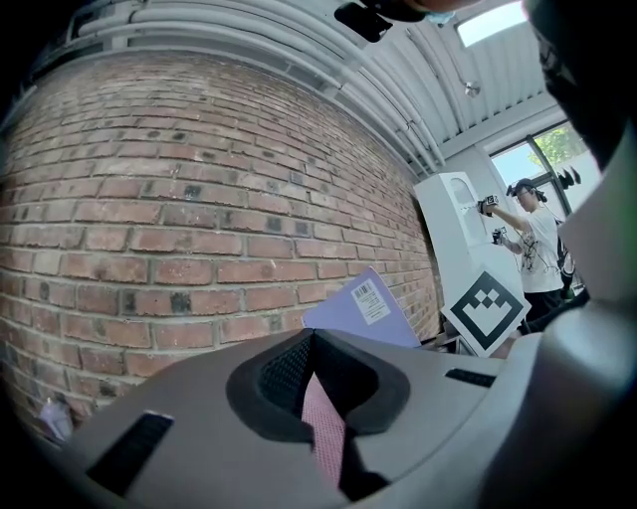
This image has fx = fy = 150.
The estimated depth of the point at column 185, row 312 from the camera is 21.3 cm.
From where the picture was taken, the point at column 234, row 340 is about 25.0 cm away.
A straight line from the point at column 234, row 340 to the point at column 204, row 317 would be 7.3 cm long.
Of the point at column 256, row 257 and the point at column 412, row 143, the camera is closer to the point at column 256, row 257.
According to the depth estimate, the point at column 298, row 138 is 51.1 cm from the camera.
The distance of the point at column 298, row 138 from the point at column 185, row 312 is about 66.4 cm.
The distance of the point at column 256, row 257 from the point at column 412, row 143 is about 199.0 cm.
